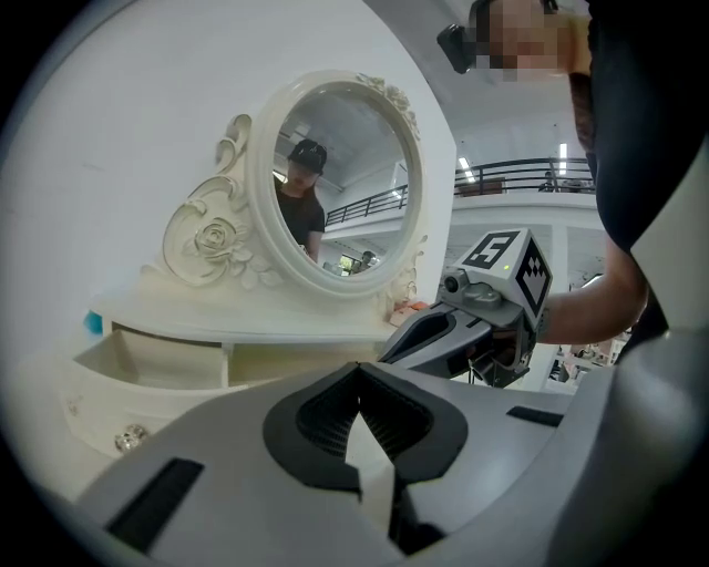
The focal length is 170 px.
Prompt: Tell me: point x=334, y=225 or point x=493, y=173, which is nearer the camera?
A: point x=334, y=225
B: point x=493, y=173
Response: A

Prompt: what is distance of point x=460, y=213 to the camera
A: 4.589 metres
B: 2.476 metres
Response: B

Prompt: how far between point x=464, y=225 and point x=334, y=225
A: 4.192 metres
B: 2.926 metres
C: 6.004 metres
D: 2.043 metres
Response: B

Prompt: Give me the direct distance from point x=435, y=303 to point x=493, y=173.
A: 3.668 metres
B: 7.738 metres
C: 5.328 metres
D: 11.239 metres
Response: A

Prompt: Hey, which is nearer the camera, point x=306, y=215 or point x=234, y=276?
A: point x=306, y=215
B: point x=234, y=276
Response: B

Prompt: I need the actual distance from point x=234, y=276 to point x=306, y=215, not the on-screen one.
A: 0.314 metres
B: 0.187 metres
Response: B

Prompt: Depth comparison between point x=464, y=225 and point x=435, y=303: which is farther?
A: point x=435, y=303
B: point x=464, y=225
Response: B

